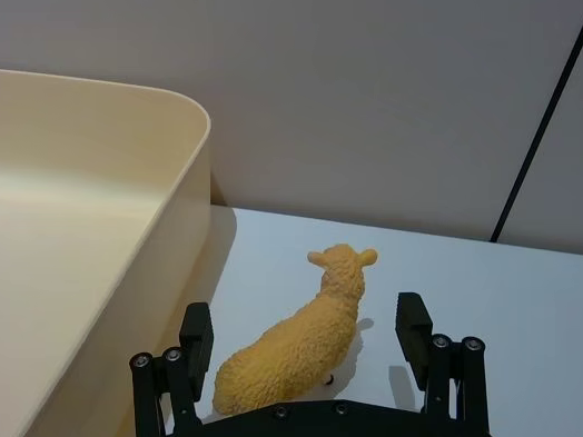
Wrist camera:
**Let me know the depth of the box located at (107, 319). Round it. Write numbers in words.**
six inches

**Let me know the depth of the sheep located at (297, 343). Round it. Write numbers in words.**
seven inches

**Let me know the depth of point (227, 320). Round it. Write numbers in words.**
nine inches

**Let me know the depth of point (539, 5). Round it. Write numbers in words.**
eight inches

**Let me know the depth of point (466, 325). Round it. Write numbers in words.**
ten inches

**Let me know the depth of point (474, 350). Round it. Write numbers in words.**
six inches

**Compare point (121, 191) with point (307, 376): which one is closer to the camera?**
point (307, 376)

